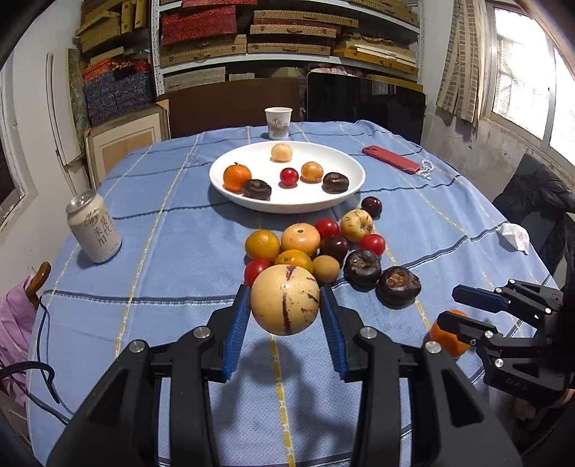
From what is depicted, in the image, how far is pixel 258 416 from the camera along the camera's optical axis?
124 millimetres

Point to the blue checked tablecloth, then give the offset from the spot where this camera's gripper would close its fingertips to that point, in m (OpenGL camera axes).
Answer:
(162, 252), offset (-0.155, 0.016, -0.121)

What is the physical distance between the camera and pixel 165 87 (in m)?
0.99

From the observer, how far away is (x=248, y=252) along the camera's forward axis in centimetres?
22.5

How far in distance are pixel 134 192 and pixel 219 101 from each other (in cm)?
104.0

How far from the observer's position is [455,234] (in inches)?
10.68

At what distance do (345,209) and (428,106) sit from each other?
178.2cm

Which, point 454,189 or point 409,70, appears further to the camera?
point 409,70

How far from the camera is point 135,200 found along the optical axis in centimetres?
34.0

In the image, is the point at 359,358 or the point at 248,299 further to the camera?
the point at 248,299

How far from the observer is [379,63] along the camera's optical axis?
1059mm

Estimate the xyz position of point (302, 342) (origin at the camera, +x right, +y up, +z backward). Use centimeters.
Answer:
(1.6, -9.0, -17.4)

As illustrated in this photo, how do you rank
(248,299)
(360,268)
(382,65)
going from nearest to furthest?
(248,299)
(360,268)
(382,65)

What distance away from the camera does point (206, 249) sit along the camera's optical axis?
0.26 m

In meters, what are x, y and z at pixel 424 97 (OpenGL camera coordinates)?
(1.083, 1.078, -1.202)

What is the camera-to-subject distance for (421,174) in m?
0.43

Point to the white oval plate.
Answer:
(354, 180)

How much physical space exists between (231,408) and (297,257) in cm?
14.4

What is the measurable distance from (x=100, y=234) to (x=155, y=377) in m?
0.25
